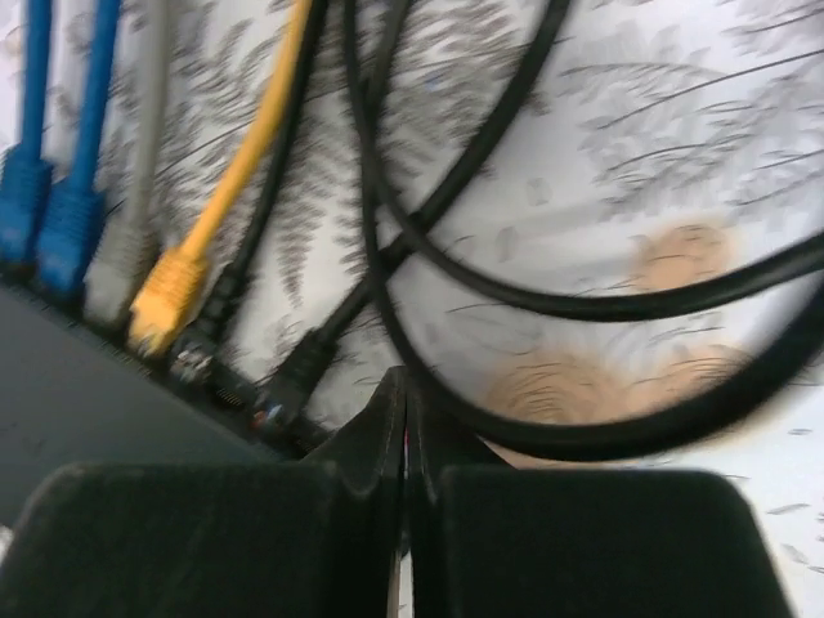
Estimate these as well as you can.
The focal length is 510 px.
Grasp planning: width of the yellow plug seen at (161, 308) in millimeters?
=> 14 millimeters
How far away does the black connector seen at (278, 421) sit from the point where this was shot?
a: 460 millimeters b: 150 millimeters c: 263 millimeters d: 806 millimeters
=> b
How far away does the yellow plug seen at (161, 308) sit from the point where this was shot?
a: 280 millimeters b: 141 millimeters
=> b
